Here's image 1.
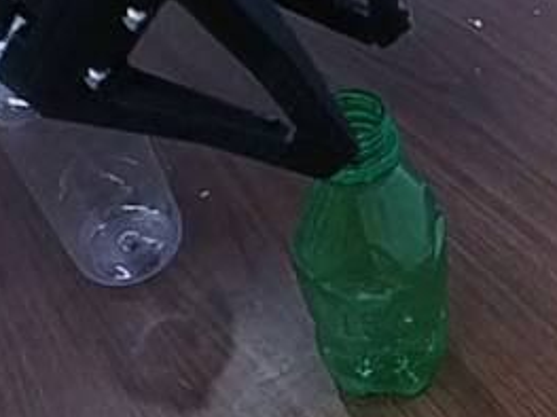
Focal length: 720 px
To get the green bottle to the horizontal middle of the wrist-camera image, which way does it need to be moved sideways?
left
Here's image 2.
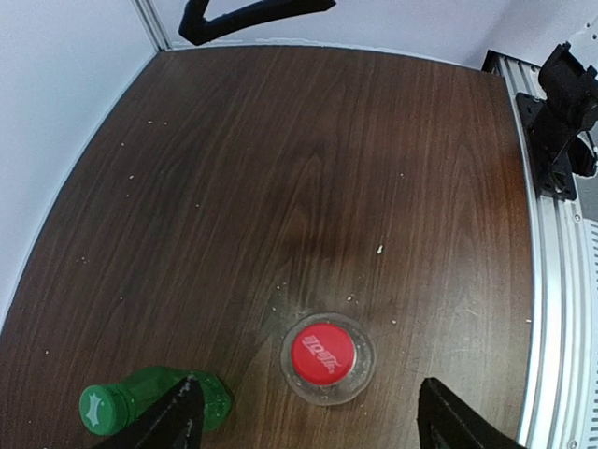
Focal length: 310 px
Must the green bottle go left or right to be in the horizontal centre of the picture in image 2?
right
